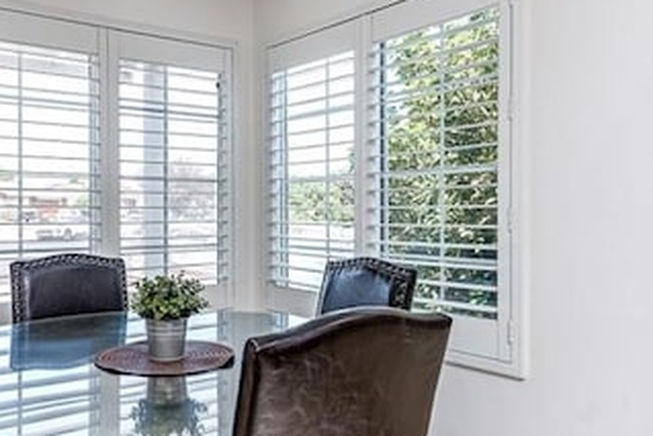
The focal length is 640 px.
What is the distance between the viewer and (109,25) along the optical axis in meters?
3.32

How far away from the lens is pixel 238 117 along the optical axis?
390cm

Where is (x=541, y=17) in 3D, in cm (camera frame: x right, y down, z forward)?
(79, -75, 253)

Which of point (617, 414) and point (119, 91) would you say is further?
point (119, 91)

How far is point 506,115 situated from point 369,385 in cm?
166

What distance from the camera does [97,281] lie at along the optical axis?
2734 millimetres

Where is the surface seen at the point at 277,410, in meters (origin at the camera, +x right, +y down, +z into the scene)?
(-0.09, 0.34, 1.12)

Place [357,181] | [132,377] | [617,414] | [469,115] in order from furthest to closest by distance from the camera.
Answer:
[357,181] > [469,115] > [617,414] > [132,377]

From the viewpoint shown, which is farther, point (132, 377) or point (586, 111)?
point (586, 111)

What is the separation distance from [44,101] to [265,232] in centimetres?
150

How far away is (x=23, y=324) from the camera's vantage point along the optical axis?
2.35 metres

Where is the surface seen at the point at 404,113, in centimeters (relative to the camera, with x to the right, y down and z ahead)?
(34, -48, 303)

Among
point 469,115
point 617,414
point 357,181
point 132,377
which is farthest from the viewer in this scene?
point 357,181

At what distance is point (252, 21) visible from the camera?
398cm

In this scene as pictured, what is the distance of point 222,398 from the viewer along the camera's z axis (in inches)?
59.9

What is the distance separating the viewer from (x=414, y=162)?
2.97 meters

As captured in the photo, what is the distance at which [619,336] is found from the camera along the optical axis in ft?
7.62

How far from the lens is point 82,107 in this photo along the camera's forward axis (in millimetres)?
3209

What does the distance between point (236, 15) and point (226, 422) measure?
3077mm

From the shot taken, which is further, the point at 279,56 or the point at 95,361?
the point at 279,56

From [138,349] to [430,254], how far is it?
55.4 inches

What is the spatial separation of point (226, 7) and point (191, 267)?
159 centimetres

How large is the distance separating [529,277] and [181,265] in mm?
1945
